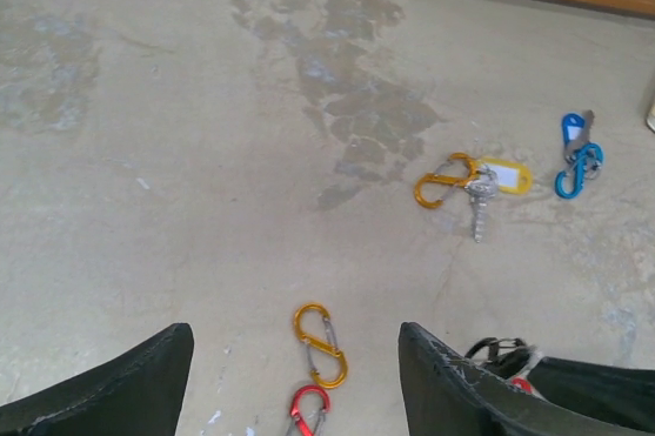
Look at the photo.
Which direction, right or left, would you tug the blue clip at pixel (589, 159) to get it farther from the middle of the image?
Right.
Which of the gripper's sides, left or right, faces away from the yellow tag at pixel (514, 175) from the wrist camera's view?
Left.
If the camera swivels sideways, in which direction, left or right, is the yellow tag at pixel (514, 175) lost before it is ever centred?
Left.
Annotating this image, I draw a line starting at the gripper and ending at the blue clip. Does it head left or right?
Right.
